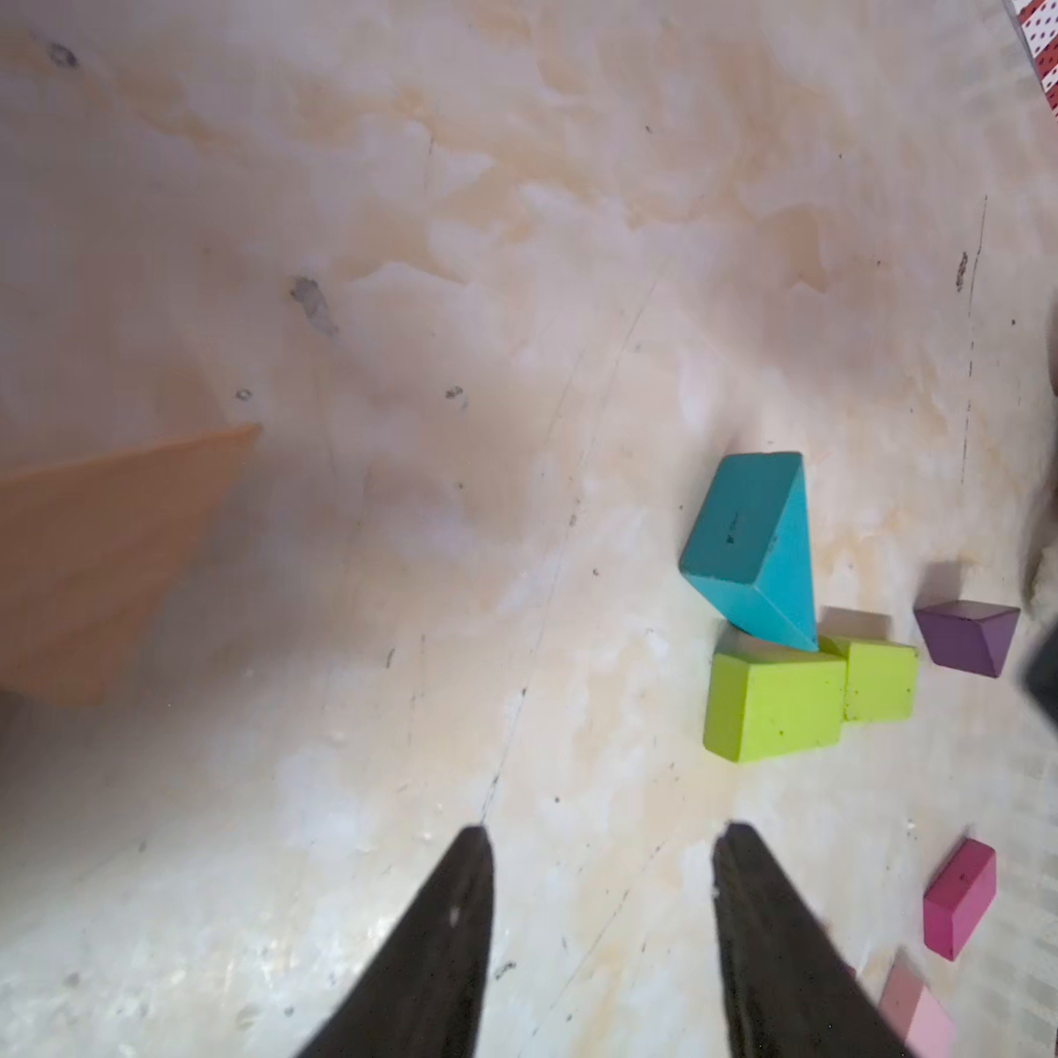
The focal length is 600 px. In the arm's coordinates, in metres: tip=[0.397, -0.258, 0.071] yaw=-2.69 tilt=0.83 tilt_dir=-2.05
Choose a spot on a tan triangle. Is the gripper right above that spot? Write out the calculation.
Tan triangle: pixel (21, 558)
Where the gripper would land: (444, 756)
Offset right in the image ≈ -0.068 m
Offset up in the image ≈ 0.046 m
Image right, in the arm's axes = (cos(yaw), sin(yaw)) = (cos(-2.69), sin(-2.69)) = (-0.900, -0.436)
Image up, in the arm's axes = (-sin(yaw), cos(yaw)) = (0.436, -0.900)
Move = offset right · image right + offset up · image up = -0.068 · (-0.900, -0.436) + 0.046 · (0.436, -0.900) = (0.081, -0.012) m
New position = tip + move = (0.397, -0.258) + (0.081, -0.012) = (0.478, -0.270) m
Distance to move = √(0.081² + (-0.012)²) = 0.082 m
Lined up (within 0.02 m)? 0.082 ≥ 0.02, so no
